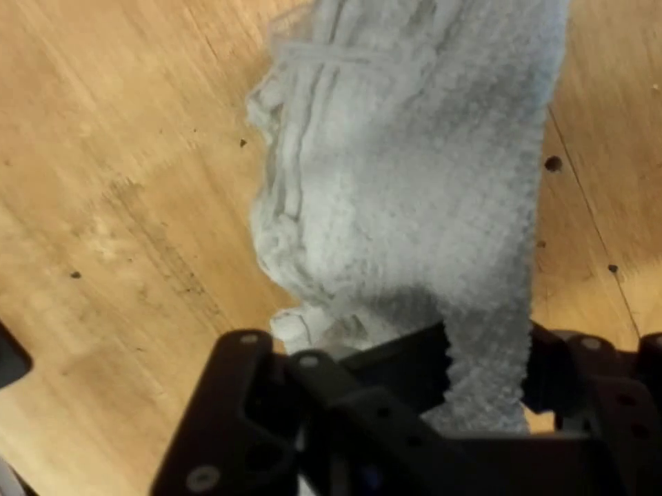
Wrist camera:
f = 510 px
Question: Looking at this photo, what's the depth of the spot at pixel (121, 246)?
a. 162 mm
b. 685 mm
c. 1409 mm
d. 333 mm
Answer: d

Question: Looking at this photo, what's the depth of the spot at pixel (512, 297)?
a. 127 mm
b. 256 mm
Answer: a

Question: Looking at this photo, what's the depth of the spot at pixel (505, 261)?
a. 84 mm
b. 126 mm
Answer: b

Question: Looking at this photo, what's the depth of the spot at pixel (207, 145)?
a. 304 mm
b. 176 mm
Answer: a

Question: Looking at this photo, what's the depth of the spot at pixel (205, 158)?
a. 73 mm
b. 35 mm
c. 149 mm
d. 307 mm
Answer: d

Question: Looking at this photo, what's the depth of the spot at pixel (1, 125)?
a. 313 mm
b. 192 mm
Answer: a

